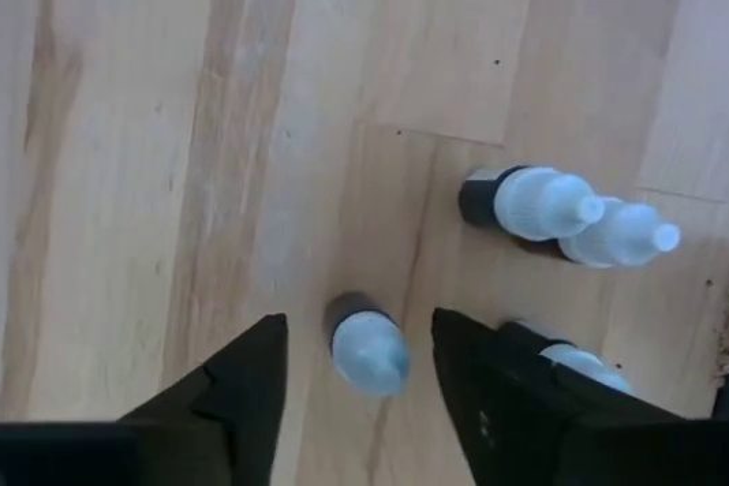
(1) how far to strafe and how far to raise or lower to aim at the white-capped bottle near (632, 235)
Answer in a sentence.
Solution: The gripper is lined up with the white-capped bottle near (632, 235) once it moves 2.3 inches right and 1.0 inches up.
